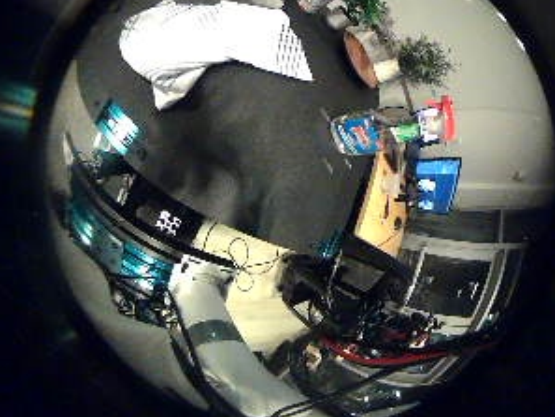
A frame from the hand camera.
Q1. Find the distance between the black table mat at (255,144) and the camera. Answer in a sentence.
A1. The camera is separated from the black table mat at (255,144) by 216 mm.

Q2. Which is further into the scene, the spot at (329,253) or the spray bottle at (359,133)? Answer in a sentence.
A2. Of the spot at (329,253) and the spray bottle at (359,133), the one with the larger depth is the spot at (329,253).

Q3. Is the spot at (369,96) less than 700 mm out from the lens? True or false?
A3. true

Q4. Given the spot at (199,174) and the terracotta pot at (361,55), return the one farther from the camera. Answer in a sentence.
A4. Depth comparison of the spot at (199,174) and the terracotta pot at (361,55): the farther is the terracotta pot at (361,55).

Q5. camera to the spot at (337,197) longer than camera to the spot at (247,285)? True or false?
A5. false

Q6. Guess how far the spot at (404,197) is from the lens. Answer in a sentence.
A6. The estimated depth of the spot at (404,197) from the camera is 690 mm.

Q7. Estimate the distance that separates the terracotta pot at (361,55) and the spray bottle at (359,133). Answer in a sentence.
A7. The Euclidean distance from the terracotta pot at (361,55) to the spray bottle at (359,133) measures 451 mm.

